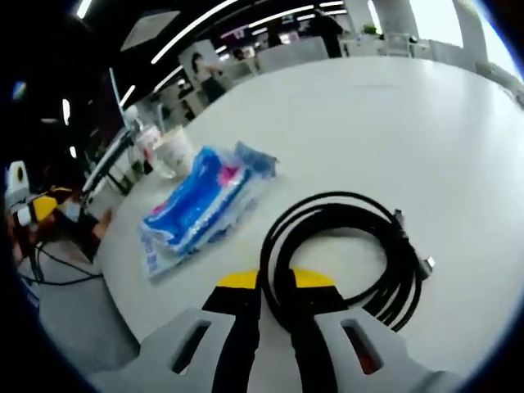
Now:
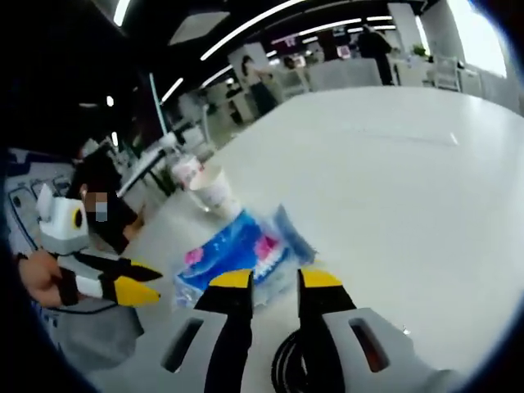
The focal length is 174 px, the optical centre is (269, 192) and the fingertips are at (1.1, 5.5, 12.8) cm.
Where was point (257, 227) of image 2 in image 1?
[217, 159]
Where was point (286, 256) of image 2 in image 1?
[248, 177]
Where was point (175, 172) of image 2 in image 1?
[138, 142]
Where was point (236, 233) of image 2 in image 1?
[197, 169]
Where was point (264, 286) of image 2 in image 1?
[230, 209]
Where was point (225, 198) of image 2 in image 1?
[186, 154]
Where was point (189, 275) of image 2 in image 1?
[154, 218]
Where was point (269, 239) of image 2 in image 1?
[230, 168]
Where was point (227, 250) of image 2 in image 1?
[189, 186]
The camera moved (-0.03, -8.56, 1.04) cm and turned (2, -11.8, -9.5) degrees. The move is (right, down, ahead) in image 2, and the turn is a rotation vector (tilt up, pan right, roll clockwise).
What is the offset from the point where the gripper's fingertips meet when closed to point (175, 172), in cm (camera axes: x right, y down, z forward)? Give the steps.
In image 1: (138, 142)
Lens distortion: too large to triangulate
Depth ≈ 28.9 cm
Right of the camera ≈ -17.4 cm
Down from the camera ≈ -3.7 cm
Offset = (right, down, depth) - fingertips = (-17.4, -3.7, 28.9) - (1.1, 5.5, 12.8) = (-18.5, -9.2, 16.1) cm
If I closed now, would that point be between the fingertips? no
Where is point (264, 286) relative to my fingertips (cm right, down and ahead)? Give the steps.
In image 1: (230, 209)
Lens distortion: too large to triangulate
Depth ≈ 17.6 cm
Right of the camera ≈ -0.6 cm
Down from the camera ≈ 10.6 cm
Offset = (right, down, depth) - fingertips = (-0.6, 10.6, 17.6) - (1.1, 5.5, 12.8) = (-1.7, 5.1, 4.8) cm
If I closed now, would that point be between the fingertips? no
